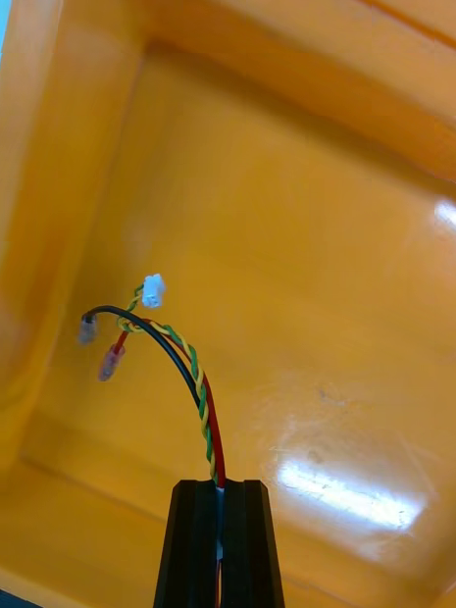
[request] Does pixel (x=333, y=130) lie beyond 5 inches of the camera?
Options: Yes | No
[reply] Yes
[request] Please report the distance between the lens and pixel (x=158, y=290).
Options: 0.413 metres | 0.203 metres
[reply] 0.203 metres
